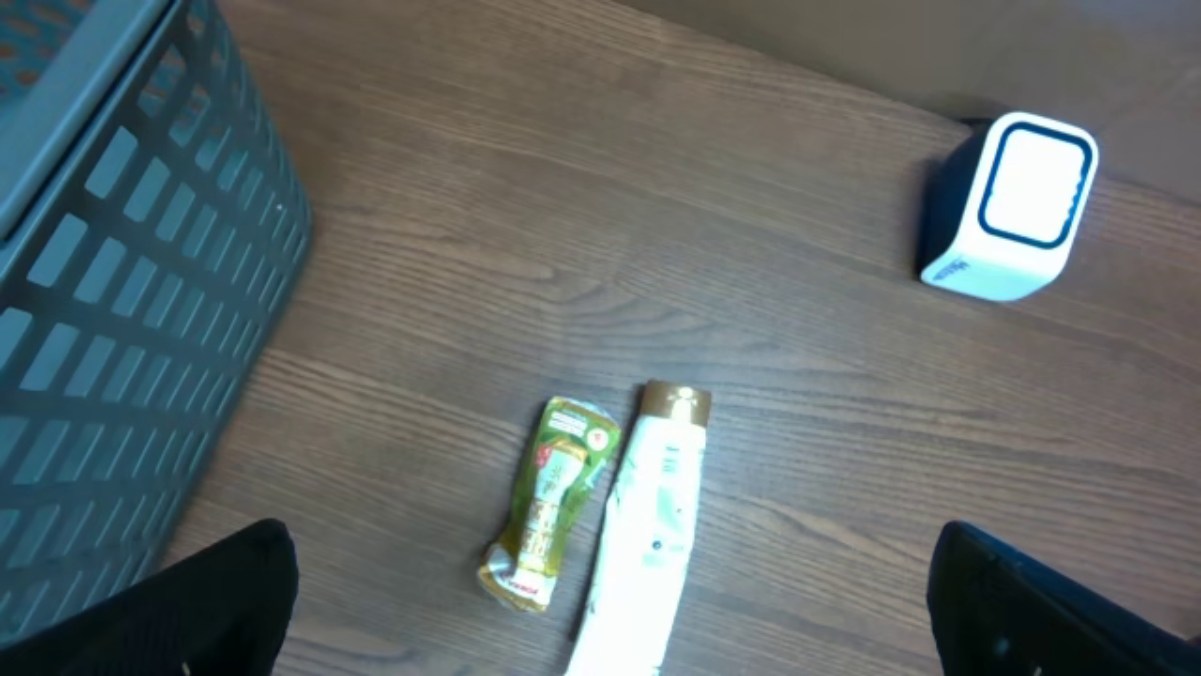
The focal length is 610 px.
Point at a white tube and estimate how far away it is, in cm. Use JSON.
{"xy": [648, 532], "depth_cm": 40.7}
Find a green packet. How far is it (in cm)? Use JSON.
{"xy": [577, 438], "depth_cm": 39.9}
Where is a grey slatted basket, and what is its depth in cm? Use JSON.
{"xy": [156, 218], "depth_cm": 25.3}
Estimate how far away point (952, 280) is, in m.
0.493
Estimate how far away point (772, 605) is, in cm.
43.8
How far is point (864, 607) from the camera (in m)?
0.446
